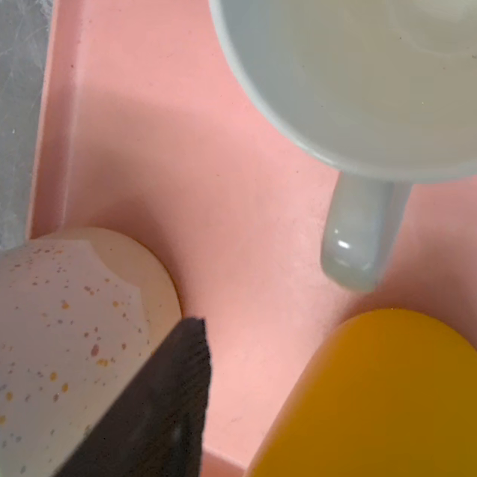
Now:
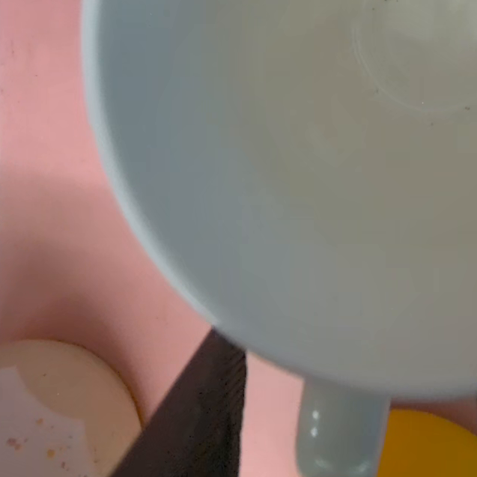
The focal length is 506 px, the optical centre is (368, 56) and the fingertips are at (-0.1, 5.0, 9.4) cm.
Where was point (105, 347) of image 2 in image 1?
[155, 242]
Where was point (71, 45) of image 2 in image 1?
out of view
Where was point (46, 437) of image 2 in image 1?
[112, 292]
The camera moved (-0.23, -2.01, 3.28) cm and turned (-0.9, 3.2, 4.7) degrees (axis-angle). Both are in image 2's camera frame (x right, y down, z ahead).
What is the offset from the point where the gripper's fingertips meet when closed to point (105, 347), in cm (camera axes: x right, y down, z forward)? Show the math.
Same point in image 1: (155, 242)
Lens distortion: small
Corrected for the turn = (155, 242) rotated by (0.9, -3.2, -4.7) degrees = (138, 256)
Parallax in y = 256 - 347 = -91 px
Pixels from centre = 256 - 56 = 200 px
Depth = (focal length * move down - pixels from centre * move ahead) / parallax = (506 * (-2.01) - 200 * 3.28) / (-91) = (-1017.06 - 656) / (-91) = -1673.06 / (-91) = 18.4 cm
Right of the camera ~ -9.5 cm
Down from the camera ~ 9.9 cm
From the fingertips = (right, down, depth) - fingertips = (-9.5, 9.9, 18.4) - (-0.1, 5.0, 9.4) = (-9.4, 4.9, 9.0) cm
Is that point where the fingertips would close? no
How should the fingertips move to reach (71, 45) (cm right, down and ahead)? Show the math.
Same point in image 1: out of view, so can't triangulate
Depth ~ 18.8 cm
Right of the camera = (x - centre x) * depth / focal length = (71 - 368) * 18.8 / 506 = -11.0 cm
Down from the camera = (y - centre y) * depth / focal length = (45 - 56) * 18.8 / 506 = -0.4 cm
From the fingertips = (right, down, depth) - fingertips = (-11.0, -0.4, 18.8) - (-0.1, 5.0, 9.4) = (-10.9, -5.4, 9.4) cm
Is that point where the fingertips would close? no
